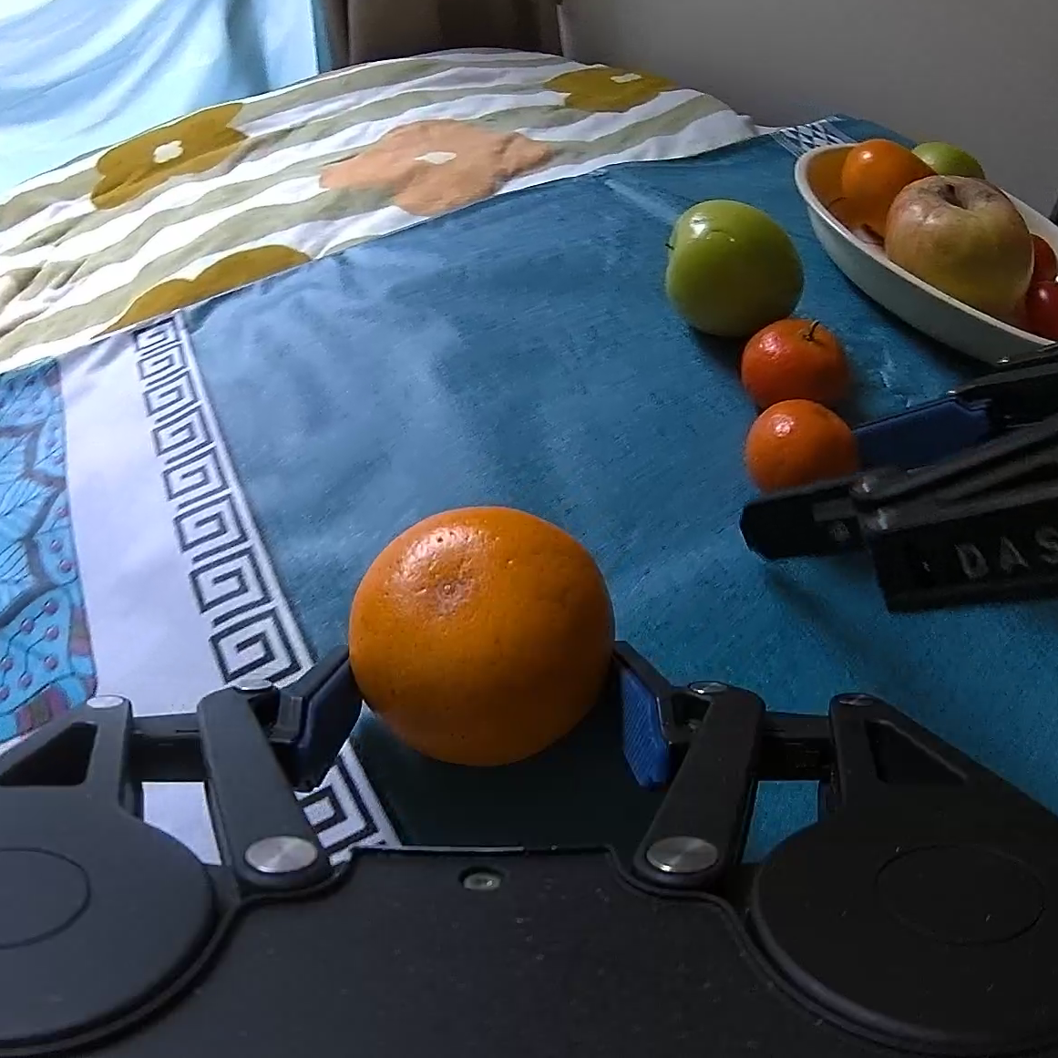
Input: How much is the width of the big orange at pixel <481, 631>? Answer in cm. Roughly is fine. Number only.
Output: 5
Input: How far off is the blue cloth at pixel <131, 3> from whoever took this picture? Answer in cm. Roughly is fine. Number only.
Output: 98
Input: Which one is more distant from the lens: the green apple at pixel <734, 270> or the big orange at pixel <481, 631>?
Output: green apple
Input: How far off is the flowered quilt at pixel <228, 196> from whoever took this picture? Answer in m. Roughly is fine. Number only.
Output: 0.78
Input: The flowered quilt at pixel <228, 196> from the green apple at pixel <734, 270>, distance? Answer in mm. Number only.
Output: 768
